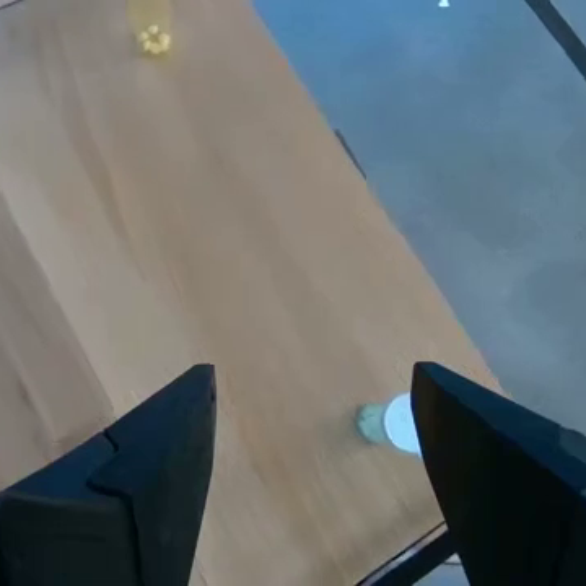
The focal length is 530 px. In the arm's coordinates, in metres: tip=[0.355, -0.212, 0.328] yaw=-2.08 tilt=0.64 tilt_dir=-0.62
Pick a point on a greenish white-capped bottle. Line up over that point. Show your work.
Greenish white-capped bottle: at (394, 425)
Where the gripper would land: (263, 420)
Gap right in the picture ≈ 0.056 m
Gap up in the picture ≈ -0.004 m
Picture right, in the arm's axes = (cos(yaw), sin(yaw)) = (cos(-2.08), sin(-2.08)) = (-0.487, -0.873)
Picture up, in the arm's axes = (-sin(yaw), cos(yaw)) = (0.873, -0.487)
Move = gap right × picture right + gap up × picture up = 0.056 × (-0.487, -0.873) + (-0.004) × (0.873, -0.487) = (-0.031, -0.047) m
New position = tip + move = (0.355, -0.212) + (-0.031, -0.047) = (0.324, -0.259) m
Distance to move = √((-0.031)² + (-0.047)²) = 0.056 m
Lined up to begin with (within 0.02 m)? 0.056 ≥ 0.02, so no
